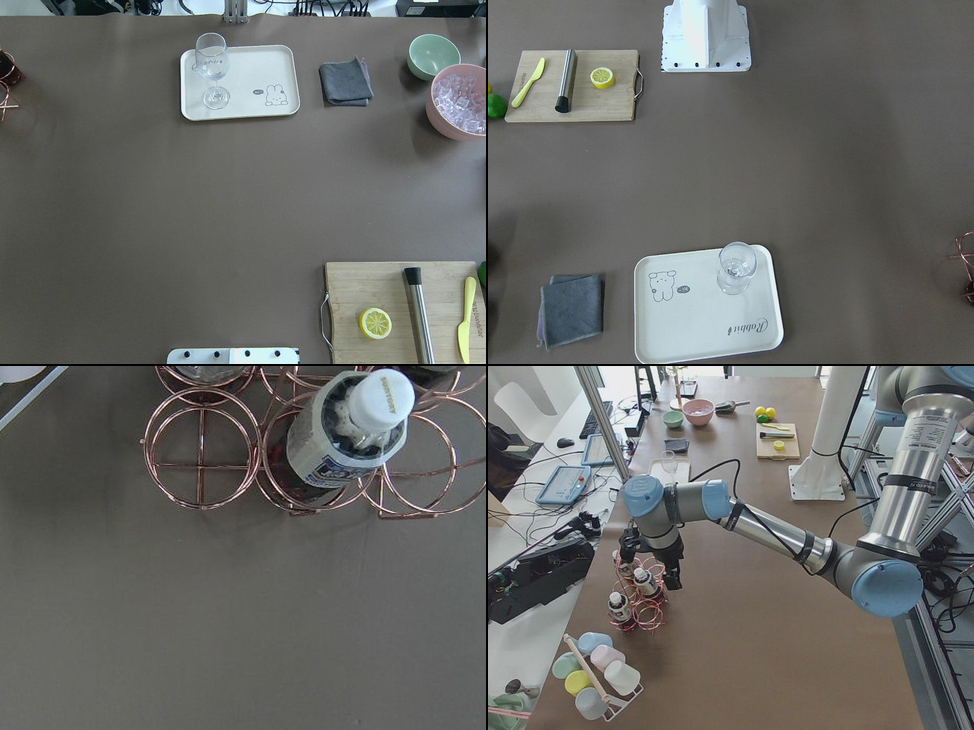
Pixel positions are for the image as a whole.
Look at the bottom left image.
farthest of the tea at <348, 433> and pixel <326, 721> ... pixel <326, 721>
pixel <442, 614> distance from viewpoint (millimeters) ... 502
pixel <284, 516> depth (millimeters) ... 482
